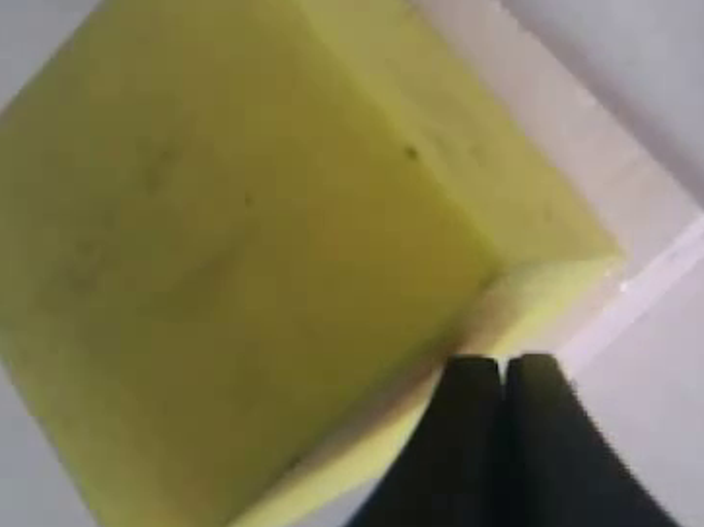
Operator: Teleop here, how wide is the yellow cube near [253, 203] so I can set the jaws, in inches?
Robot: 3.1 in
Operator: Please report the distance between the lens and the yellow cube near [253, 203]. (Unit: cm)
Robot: 11.6 cm
